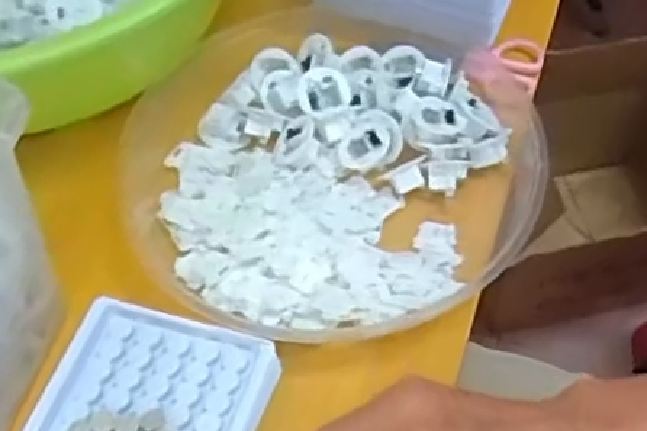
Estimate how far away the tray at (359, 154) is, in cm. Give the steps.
Edge pixels: (119, 173), (548, 173)
Real size ~ 25.3 cm
Size in the image = 548 - 119 = 429 px
Focal length ~ 870 px
Depth = focal length * real size / size in the image = 870 * 25.3 / 429 = 51.3 cm
